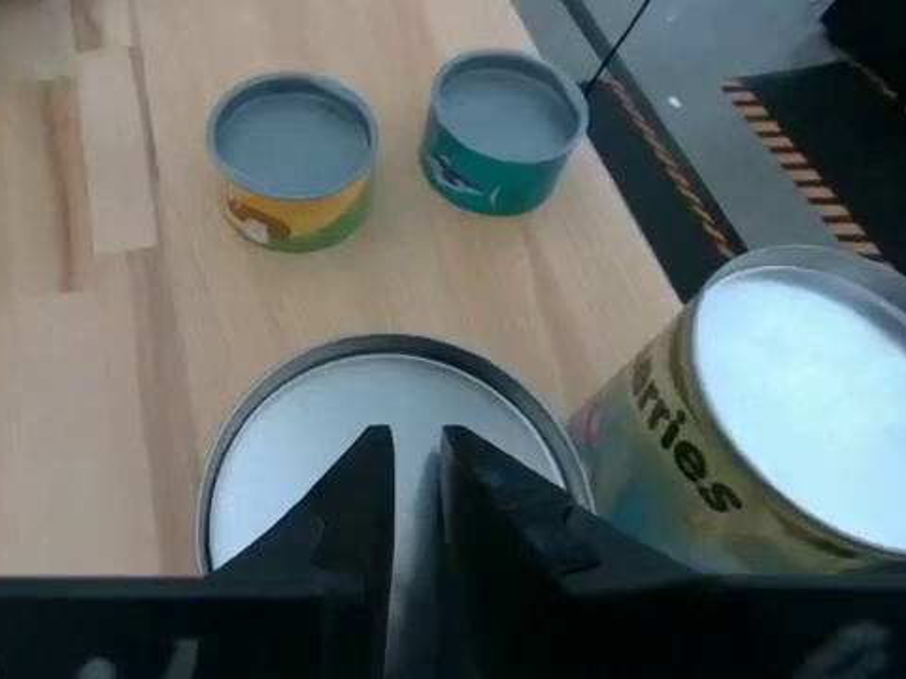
proximity winner the silver lid located at [833, 359] vs the can located at [291, 131]: The silver lid.
the can located at [291, 131] grasp width: 5.7cm.
the silver lid located at [833, 359] to the can located at [291, 131] dist: 18.8cm.
